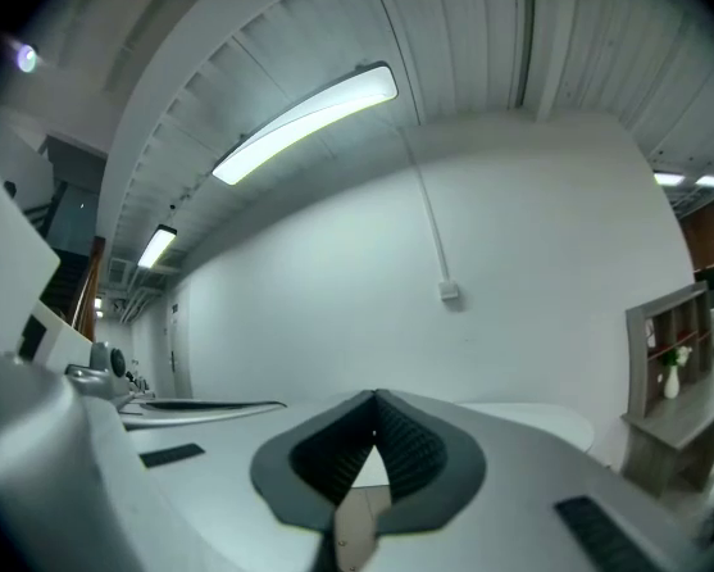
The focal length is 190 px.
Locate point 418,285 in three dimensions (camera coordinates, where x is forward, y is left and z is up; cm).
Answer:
(97.0, -31.8, 0.4)

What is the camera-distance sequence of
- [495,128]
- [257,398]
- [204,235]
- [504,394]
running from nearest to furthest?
[504,394] < [495,128] < [257,398] < [204,235]

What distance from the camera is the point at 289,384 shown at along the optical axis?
1.214m

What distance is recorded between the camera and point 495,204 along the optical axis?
85.2cm

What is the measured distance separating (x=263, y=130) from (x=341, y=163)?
62.5 centimetres

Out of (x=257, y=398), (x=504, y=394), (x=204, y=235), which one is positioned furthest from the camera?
(x=204, y=235)

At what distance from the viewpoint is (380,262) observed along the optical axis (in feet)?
3.509

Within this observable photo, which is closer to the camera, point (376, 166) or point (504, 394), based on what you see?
point (504, 394)

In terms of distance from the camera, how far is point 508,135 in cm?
84.1

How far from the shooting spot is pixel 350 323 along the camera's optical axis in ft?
3.584

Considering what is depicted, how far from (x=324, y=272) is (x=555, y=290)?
50.69 inches

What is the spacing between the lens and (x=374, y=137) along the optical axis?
1167 mm

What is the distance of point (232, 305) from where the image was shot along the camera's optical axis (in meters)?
1.532

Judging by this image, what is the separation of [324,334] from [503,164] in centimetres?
148.2

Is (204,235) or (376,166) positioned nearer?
(376,166)

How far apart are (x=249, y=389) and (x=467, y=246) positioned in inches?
72.44

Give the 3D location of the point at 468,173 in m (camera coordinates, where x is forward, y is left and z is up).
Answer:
(0.928, -0.634, 0.661)

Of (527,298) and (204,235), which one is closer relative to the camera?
(527,298)

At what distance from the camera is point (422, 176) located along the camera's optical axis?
1034 millimetres

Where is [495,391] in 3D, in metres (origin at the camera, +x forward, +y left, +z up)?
(0.731, -0.664, -0.518)

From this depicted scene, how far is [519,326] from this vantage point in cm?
73.6

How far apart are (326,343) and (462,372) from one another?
0.773 meters

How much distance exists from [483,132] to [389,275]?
1.139m
